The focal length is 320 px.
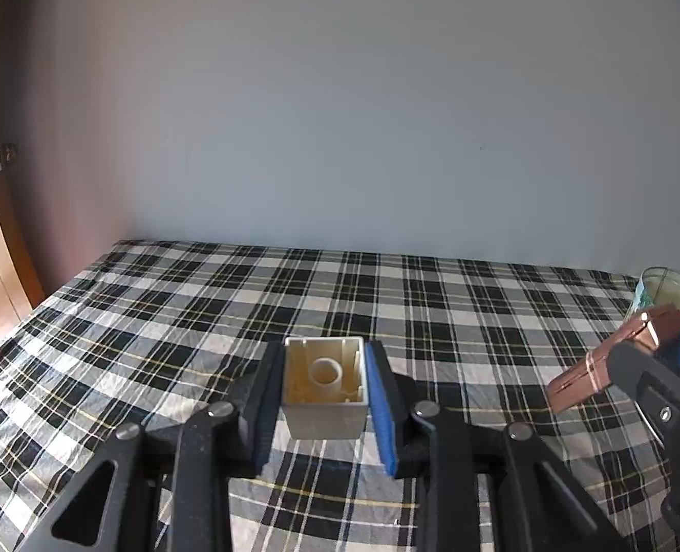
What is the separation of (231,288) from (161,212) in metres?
0.200

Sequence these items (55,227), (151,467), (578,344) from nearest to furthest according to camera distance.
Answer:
(151,467)
(578,344)
(55,227)

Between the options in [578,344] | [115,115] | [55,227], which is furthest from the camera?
[55,227]

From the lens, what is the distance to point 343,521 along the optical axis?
0.122m

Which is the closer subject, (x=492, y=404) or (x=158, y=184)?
(x=492, y=404)

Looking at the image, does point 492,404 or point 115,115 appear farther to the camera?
point 115,115

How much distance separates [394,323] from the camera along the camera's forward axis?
264 mm

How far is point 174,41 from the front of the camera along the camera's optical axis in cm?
27.2

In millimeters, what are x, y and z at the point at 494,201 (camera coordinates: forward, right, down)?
(331, 183, -87)

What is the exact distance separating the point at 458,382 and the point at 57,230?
72.3 cm

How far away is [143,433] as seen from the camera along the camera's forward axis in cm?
6.4

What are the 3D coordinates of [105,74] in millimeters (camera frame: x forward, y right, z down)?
(291, -342, -299)

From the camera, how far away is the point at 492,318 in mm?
267

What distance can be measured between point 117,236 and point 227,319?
0.334 m

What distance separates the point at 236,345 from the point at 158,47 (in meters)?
0.389

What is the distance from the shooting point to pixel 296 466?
0.150m

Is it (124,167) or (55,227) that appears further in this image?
(55,227)

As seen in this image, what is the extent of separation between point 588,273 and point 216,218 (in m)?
0.520

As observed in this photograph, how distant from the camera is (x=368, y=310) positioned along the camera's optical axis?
0.915ft

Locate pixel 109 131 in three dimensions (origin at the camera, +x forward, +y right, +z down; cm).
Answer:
(33.8, -34.2, -21.8)

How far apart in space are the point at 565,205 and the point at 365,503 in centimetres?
38.7

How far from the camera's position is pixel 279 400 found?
9.9 cm

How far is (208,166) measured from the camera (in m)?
0.354
